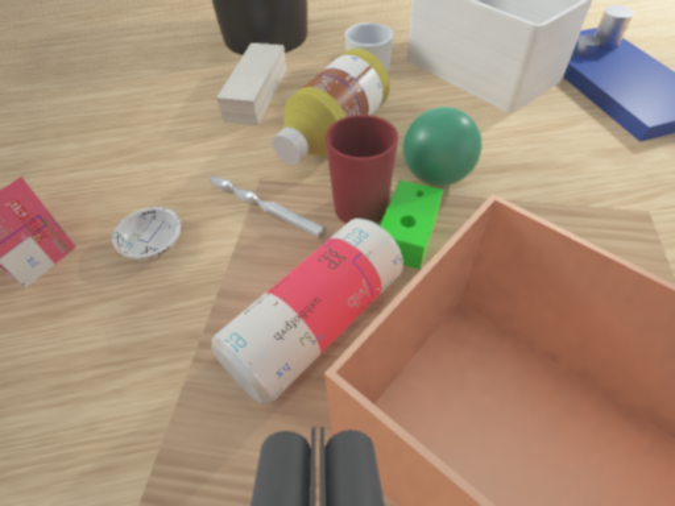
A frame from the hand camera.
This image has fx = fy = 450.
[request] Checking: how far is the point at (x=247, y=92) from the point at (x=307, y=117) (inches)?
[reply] 4.2
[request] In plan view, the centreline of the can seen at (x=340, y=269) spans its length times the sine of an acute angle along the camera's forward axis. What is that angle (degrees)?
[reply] 47
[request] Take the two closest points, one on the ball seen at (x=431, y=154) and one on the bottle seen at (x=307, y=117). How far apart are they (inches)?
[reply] 2.0
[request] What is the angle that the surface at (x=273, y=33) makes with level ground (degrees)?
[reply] 86
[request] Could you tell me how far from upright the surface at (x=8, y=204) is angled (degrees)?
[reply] 0
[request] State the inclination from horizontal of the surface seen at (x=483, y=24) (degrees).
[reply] 90
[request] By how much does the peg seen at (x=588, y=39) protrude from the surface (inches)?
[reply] 0.6
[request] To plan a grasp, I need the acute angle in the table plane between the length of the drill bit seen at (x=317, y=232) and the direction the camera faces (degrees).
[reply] 54
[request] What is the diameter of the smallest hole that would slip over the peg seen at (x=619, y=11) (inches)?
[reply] 1.2
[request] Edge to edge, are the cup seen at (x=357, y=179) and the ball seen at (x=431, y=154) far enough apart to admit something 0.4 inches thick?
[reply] yes
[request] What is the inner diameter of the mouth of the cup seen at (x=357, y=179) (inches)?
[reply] 1.9
